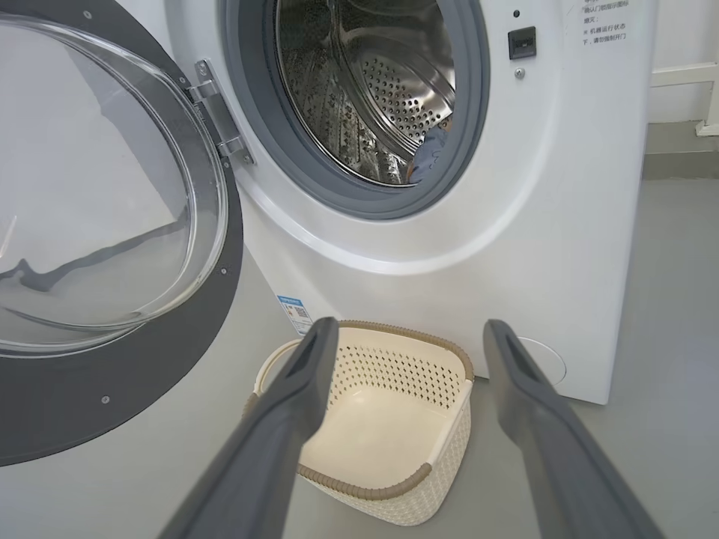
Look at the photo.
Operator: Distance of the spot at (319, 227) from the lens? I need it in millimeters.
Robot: 552
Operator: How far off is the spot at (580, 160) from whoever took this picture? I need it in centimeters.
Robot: 29.0
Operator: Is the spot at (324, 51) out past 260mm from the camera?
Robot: yes
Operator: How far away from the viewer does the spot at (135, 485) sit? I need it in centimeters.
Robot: 61.6
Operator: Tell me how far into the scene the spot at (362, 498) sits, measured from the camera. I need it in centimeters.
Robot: 34.4
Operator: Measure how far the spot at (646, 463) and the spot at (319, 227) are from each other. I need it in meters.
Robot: 0.514
